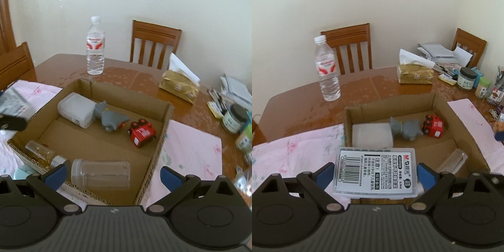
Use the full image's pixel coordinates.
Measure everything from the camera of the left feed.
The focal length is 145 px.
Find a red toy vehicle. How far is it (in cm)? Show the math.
Position in the image: (141, 133)
Edge pixels: (134, 121), (147, 140)
Size in the image = sqrt((147 - 134)**2 + (140 - 121)**2) = 23 px
Real size ~ 4.8 cm
Distance from the camera = focal length * real size / size in the image = 145 * 4.8 / 23 = 30.3 cm
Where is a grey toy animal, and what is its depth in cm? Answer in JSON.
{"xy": [109, 118], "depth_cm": 28.7}
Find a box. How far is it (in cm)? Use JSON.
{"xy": [119, 146], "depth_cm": 29.5}
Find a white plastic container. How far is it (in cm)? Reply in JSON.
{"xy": [76, 112], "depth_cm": 30.0}
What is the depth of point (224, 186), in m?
0.067
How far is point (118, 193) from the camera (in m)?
0.233
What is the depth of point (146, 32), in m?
0.897
